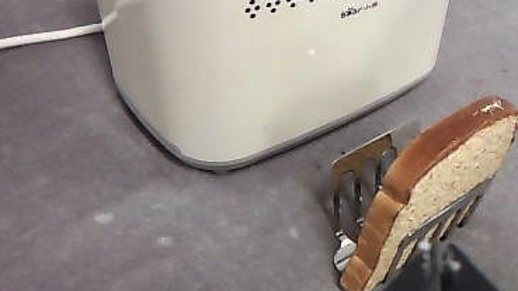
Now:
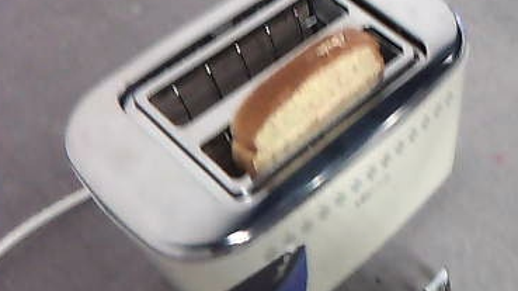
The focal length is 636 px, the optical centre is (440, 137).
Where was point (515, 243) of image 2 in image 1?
hidden
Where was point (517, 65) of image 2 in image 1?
[503, 19]
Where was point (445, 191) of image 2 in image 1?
[422, 96]
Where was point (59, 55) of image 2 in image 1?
out of view
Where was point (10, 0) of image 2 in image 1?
out of view
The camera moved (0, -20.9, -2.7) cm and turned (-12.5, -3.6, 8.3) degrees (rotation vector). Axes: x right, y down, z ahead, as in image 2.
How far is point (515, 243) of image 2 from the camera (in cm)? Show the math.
Match in image 1: hidden, so can't triangulate
Depth ≈ 55.1 cm
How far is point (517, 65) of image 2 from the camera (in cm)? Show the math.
Match in image 1: (503, 19)
Lens distortion: small
Without the rotation = (503, 19) rotated by (12.5, 3.6, -8.3) degrees = (520, -146)
Shift in y = -146 - 65 = -211 px
Pixels from centre = -146 - 137 = -283 px
Depth = (focal length · move down - pixels from centre · move ahead) / shift = (636 · (-20.9) - (-283) · (-2.7)) / (-211) = (-13292.4 - 764.1) / (-211) = -14056.5 / (-211) = 66.6 cm
